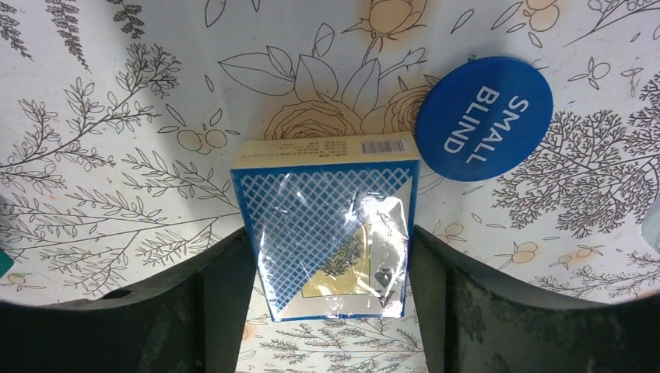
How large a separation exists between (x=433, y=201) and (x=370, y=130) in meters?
0.046

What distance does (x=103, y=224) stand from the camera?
156 mm

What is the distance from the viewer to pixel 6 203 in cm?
14.7

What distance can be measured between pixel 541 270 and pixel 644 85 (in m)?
0.099

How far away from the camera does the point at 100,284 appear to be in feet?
0.595

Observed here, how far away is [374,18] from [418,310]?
0.336ft

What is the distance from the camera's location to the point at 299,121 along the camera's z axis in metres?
0.125

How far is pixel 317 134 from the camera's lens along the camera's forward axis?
12.9cm

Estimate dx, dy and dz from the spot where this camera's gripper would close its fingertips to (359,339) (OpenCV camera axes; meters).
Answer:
(0.017, 0.078, 0.066)

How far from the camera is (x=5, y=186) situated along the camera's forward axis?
0.142 metres

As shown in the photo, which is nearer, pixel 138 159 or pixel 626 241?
pixel 138 159

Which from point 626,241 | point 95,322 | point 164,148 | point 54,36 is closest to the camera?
point 95,322

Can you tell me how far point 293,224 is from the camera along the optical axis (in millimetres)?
126

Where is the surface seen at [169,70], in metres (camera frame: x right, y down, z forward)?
(-0.056, -0.041, 0.114)

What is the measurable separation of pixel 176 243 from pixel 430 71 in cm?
13.7

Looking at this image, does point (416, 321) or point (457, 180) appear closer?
point (457, 180)

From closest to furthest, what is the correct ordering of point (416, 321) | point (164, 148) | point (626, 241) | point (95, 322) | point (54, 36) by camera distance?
point (95, 322)
point (54, 36)
point (164, 148)
point (626, 241)
point (416, 321)

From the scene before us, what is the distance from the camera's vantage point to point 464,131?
12.4 centimetres

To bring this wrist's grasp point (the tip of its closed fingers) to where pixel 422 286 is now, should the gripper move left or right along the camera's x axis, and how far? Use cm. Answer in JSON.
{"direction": "right", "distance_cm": 3.2}

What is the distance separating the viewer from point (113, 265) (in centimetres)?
17.2

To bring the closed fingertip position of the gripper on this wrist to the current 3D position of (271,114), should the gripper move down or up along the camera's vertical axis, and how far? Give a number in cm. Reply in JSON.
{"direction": "up", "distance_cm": 4.6}

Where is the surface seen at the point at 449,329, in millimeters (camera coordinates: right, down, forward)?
(32, 38, 91)

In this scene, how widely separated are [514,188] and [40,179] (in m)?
0.201

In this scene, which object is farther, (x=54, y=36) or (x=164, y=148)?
(x=164, y=148)

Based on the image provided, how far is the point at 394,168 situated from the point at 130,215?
121 millimetres

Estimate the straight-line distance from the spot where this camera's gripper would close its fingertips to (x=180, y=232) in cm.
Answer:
7.2

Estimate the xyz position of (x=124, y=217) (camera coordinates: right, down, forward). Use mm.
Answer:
(-96, 12, 153)
